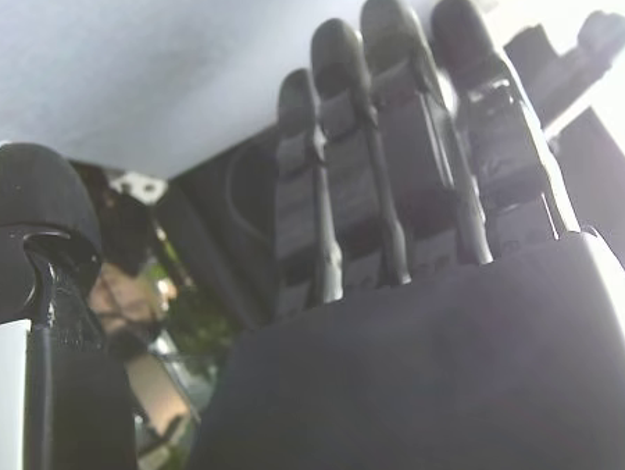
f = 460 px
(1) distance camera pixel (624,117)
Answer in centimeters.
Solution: About 58.8 centimeters
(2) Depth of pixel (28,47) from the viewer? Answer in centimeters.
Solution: About 32.5 centimeters
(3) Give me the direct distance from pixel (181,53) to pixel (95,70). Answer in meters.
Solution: About 0.077 meters
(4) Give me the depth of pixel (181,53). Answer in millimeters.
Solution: About 430 millimeters
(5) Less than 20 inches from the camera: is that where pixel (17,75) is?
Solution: Yep
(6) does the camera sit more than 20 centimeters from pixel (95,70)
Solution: Yep
